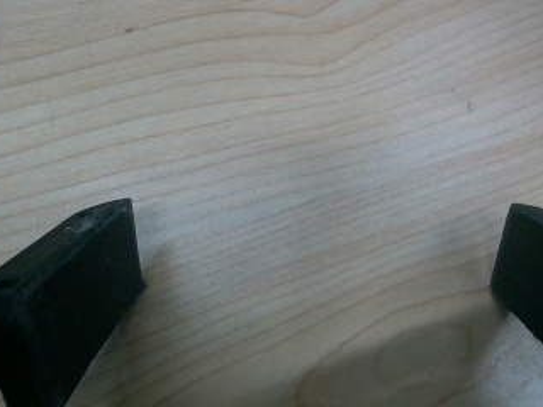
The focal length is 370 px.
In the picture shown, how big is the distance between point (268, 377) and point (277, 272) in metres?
0.03

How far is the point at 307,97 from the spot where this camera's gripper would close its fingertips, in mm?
43

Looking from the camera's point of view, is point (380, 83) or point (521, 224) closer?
point (521, 224)

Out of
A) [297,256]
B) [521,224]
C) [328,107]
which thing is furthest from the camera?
[328,107]

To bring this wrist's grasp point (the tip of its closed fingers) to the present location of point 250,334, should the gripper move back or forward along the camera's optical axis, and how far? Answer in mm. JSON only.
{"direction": "back", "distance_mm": 23}

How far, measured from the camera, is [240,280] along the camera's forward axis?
0.316 ft

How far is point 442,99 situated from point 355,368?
0.293ft

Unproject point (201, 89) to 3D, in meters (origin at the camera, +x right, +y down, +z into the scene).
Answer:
(-0.024, -0.038, 0.124)

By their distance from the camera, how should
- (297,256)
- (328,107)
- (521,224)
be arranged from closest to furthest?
(521,224) < (297,256) < (328,107)

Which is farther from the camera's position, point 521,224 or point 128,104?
point 128,104

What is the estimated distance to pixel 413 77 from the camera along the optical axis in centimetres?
12.5

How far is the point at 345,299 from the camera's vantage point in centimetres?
9.4

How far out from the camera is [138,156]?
0.11 meters

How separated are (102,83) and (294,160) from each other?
71 mm

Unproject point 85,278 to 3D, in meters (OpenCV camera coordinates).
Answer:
(-0.034, 0.014, 0.068)

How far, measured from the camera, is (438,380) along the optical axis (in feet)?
0.28

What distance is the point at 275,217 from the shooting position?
0.340 feet

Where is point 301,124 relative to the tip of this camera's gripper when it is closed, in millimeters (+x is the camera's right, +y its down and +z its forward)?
(-3, -33, 4)

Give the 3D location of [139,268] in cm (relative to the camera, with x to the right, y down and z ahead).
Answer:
(-3.3, 1.7, 9.5)

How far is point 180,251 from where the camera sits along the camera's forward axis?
0.328 ft

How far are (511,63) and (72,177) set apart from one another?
15.1 cm

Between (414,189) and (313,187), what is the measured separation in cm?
3.0

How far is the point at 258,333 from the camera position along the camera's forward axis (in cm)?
9.1

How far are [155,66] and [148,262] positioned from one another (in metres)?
0.07

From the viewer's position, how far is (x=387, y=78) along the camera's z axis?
12.5 cm

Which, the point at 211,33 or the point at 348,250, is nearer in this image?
the point at 348,250

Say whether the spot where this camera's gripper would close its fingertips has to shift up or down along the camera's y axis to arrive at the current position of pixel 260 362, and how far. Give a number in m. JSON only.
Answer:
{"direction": "down", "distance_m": 0.030}
